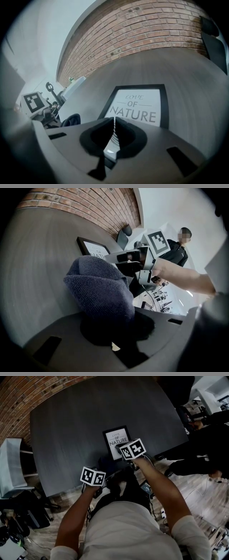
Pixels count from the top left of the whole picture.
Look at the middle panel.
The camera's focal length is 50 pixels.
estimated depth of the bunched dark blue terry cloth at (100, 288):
2.8 inches
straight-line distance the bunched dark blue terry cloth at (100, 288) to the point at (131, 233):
54.3 inches
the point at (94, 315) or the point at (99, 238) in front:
the point at (94, 315)
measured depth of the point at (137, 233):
40.4 inches
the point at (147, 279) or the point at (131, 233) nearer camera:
the point at (147, 279)
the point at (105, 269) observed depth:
3.3 inches
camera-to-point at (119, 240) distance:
32.8 inches
